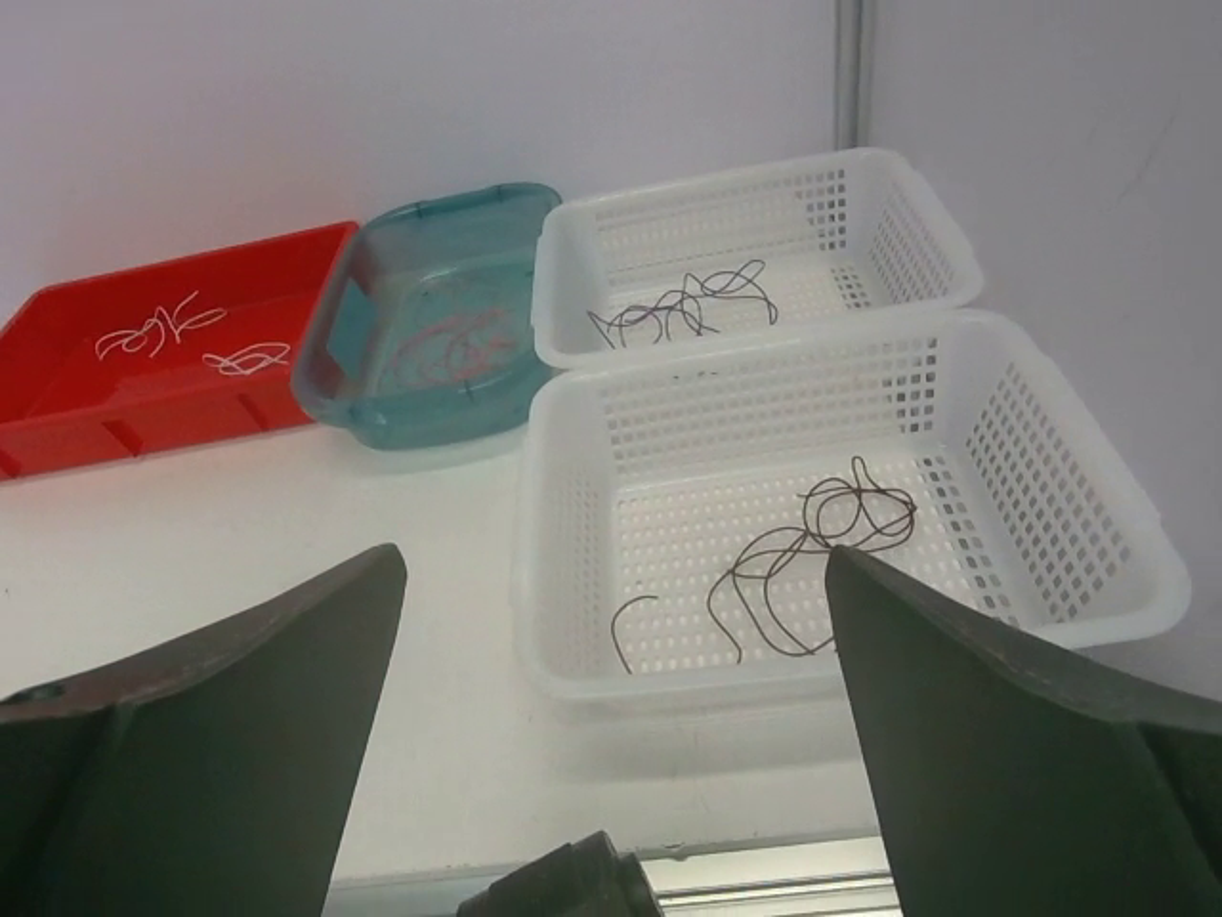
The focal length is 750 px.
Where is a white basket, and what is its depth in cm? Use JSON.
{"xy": [850, 234], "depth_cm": 77.1}
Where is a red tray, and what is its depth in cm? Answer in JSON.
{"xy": [167, 354], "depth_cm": 90.4}
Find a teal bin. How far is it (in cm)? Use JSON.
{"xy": [417, 358], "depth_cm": 80.3}
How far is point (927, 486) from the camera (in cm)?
56.1
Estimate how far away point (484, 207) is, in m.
0.88
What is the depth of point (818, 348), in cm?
55.3
